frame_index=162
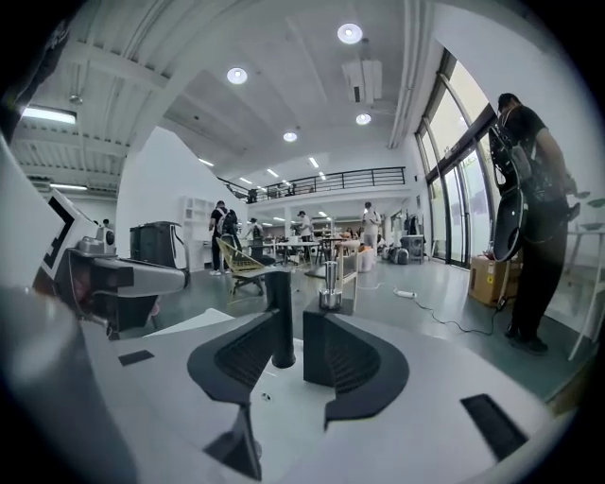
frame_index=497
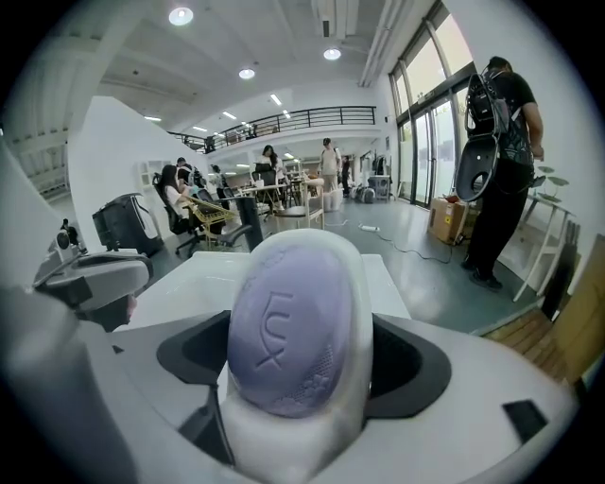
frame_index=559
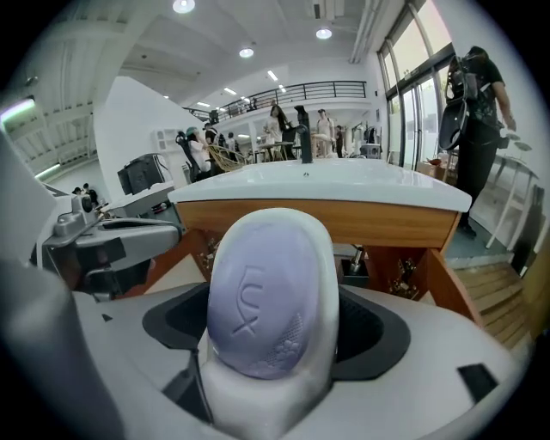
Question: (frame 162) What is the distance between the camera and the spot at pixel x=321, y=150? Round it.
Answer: 18 ft

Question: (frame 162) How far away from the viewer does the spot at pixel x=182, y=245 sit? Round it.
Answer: 7 ft

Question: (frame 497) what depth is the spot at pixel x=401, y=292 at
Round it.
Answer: 3 ft

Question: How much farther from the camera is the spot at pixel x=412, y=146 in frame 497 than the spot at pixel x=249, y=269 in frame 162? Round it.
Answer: 5 ft

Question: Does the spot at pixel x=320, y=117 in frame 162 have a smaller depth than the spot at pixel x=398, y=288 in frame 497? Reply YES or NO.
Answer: NO

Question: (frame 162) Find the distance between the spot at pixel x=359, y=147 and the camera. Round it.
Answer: 17 ft

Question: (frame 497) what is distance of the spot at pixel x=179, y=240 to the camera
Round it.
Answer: 7 ft

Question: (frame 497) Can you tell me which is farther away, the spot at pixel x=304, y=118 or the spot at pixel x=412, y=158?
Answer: the spot at pixel x=304, y=118

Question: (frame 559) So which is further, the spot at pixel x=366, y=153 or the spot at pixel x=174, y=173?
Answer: the spot at pixel x=366, y=153

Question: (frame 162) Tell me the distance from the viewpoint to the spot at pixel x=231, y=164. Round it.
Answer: 23 ft

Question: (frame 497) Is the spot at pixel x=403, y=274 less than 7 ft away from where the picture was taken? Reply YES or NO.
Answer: YES

